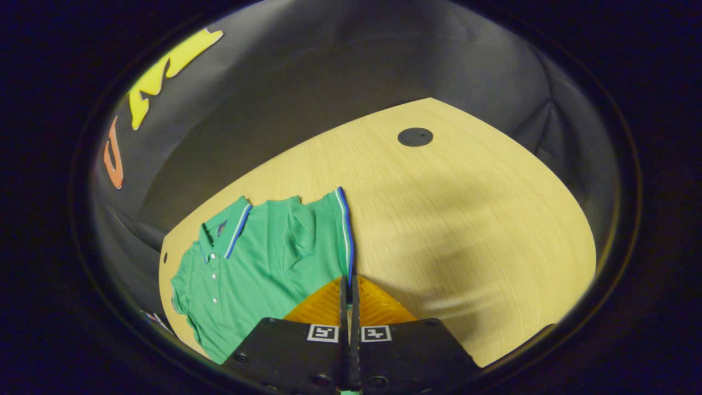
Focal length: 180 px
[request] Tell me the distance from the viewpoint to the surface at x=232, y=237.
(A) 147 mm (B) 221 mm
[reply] B
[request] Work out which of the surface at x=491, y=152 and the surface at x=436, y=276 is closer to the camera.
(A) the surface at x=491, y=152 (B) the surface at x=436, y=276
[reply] B
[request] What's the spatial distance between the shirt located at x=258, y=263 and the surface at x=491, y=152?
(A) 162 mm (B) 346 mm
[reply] B
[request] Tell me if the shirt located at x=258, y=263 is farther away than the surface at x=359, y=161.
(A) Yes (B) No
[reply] B
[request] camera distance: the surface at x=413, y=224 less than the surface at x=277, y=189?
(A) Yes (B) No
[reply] A
